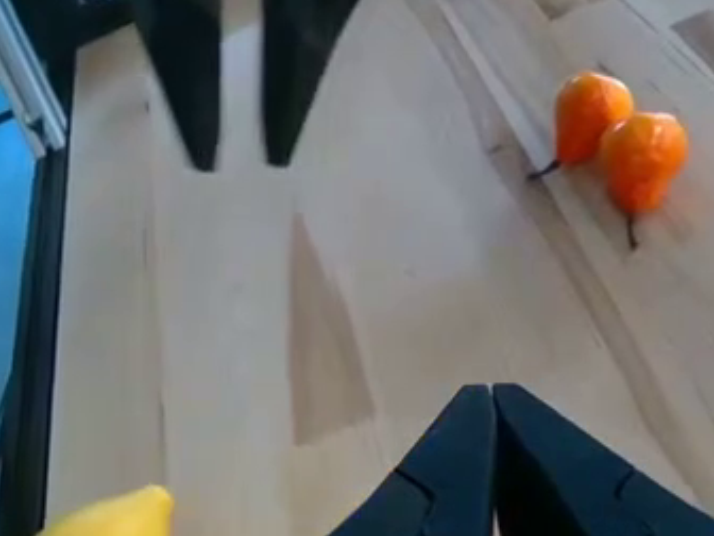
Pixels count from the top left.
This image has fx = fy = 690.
What's the camera's distance to the paired orange toy fruits at (623, 137)?
(1) 477 millimeters
(2) 126 millimeters
(3) 246 millimeters
3
What's the camera's distance to the point at (37, 305)?
(1) 2825 millimeters
(2) 695 millimeters
(3) 1401 millimeters
(4) 345 millimeters
4
What's the camera's distance to the point at (28, 356)?
(1) 573 millimeters
(2) 326 millimeters
2
What's the camera's distance to the point at (294, 475)?
(1) 242 millimeters
(2) 366 millimeters
(3) 161 millimeters
(4) 553 millimeters
1
What's the camera's distance to the point at (94, 41)?
(1) 151 millimeters
(2) 494 millimeters
(3) 224 millimeters
(4) 333 millimeters
2
What's the camera's distance to the point at (553, 511)?
(1) 291 millimeters
(2) 140 millimeters
(3) 32 millimeters
(4) 67 millimeters
4
From the camera's point of view, which is nearer: the point at (702, 330) or the point at (62, 49)?
(1) the point at (702, 330)
(2) the point at (62, 49)
1
What is the direct line distance between the paired orange toy fruits at (623, 137) and the point at (28, 356)?
(1) 588 millimeters
(2) 273 millimeters
(3) 126 millimeters
2
